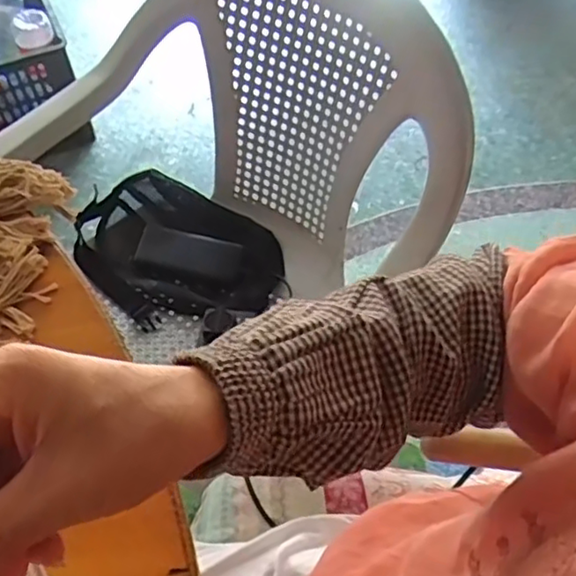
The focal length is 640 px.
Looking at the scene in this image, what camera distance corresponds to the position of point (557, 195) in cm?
160.0

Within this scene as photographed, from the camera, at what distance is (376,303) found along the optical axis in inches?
12.74

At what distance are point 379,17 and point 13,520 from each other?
657 mm

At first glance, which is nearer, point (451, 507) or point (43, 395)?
point (43, 395)

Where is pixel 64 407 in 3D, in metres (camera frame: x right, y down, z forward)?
(-0.077, 0.041, 0.215)

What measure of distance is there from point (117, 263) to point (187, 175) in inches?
29.16

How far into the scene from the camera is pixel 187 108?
66.78 inches

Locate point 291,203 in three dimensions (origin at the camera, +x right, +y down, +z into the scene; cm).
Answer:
(0.4, -12.7, 96.5)

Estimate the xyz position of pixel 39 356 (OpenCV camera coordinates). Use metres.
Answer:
(-0.086, 0.024, 0.216)

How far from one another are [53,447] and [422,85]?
591mm

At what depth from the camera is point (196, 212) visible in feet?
3.217

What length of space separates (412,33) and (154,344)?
512 millimetres

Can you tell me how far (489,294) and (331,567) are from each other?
11.74 inches

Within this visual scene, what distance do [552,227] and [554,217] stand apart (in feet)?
0.087

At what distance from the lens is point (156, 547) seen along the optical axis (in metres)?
0.378

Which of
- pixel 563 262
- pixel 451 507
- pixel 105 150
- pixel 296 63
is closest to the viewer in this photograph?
pixel 563 262

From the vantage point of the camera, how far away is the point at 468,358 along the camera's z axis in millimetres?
346

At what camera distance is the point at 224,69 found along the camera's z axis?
0.858 metres

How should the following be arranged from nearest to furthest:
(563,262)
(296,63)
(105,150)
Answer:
(563,262)
(296,63)
(105,150)

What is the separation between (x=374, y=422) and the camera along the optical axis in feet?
0.961

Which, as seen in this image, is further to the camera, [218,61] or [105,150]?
[105,150]

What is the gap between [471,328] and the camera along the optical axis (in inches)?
13.47

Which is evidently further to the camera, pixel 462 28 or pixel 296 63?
pixel 462 28
